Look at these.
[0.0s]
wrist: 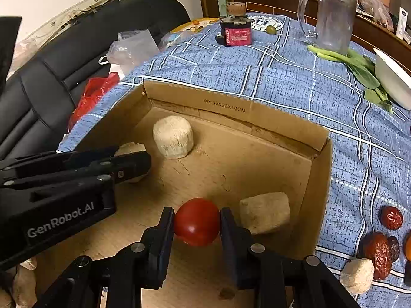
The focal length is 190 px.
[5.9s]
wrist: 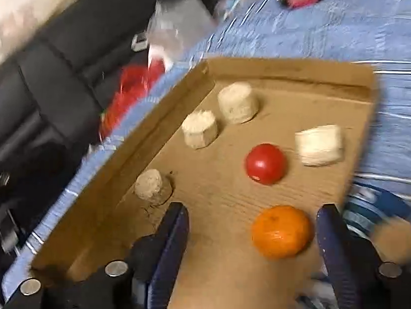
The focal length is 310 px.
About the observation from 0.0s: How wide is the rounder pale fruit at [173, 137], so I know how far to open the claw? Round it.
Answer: 3cm.
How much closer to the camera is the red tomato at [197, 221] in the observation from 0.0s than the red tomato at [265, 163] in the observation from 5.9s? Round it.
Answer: 12cm.
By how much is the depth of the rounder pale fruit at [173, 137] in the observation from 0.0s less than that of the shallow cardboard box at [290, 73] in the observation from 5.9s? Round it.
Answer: 15cm.
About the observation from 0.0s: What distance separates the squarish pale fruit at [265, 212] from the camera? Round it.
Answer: 11cm.
